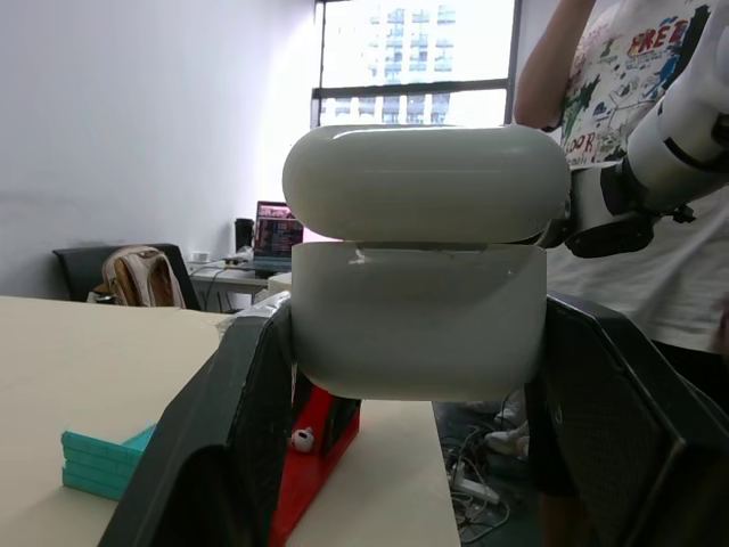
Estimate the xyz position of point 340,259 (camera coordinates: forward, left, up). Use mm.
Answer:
(87, 5, 3)

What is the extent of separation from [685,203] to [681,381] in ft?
0.976

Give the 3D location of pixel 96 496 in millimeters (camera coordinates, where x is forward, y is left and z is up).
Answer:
(287, 172, -141)

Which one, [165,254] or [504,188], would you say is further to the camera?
[165,254]

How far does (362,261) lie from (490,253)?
0.024 meters

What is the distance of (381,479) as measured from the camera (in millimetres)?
331

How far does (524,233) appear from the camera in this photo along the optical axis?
0.082 meters

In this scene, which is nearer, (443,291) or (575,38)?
(443,291)

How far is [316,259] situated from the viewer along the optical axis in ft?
0.292

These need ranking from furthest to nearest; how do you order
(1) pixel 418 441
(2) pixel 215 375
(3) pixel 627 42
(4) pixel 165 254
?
(4) pixel 165 254 > (3) pixel 627 42 > (1) pixel 418 441 > (2) pixel 215 375

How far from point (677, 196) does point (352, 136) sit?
0.295m

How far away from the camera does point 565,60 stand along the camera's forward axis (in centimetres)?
77.3

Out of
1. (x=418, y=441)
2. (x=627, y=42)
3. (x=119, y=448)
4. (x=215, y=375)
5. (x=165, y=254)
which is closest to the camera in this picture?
(x=215, y=375)

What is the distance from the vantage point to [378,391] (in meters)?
0.091

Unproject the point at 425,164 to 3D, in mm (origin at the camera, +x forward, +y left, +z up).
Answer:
(77, -11, 19)

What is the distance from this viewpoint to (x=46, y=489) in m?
0.290

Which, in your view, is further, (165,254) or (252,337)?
(165,254)

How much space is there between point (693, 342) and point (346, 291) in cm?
67.3

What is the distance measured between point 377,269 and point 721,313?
0.673 metres

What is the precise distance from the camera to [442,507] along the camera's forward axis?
30.4cm

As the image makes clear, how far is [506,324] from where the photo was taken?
86 mm

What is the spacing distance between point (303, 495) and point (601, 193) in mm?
294

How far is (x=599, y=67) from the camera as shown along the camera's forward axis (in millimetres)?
719
